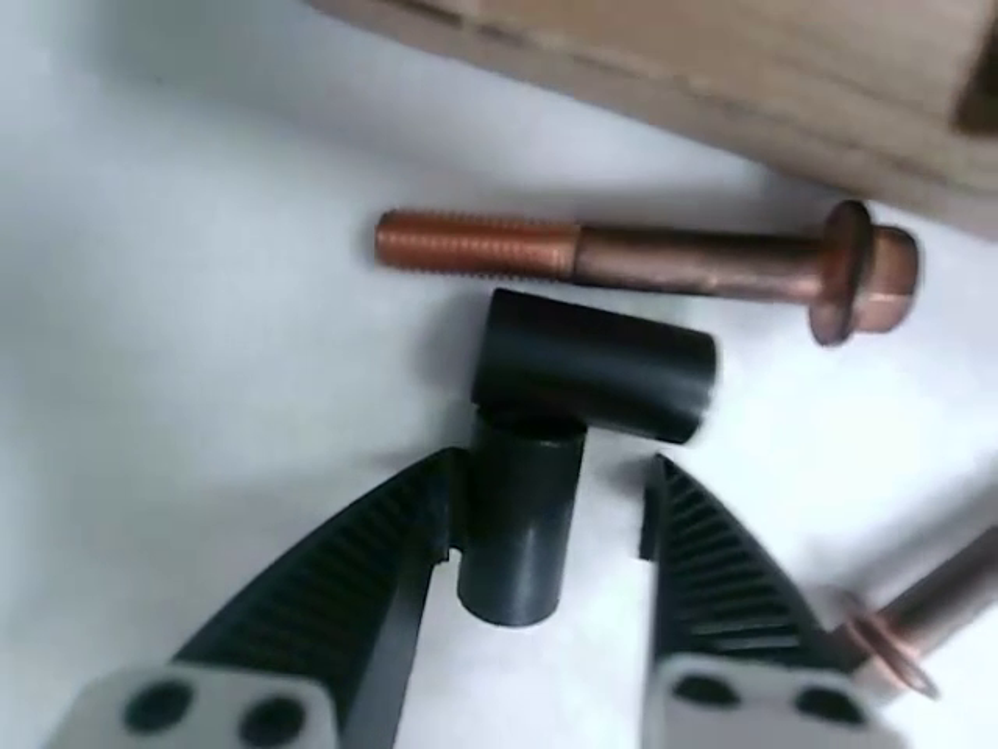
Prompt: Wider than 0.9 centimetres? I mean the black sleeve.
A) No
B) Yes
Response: B)

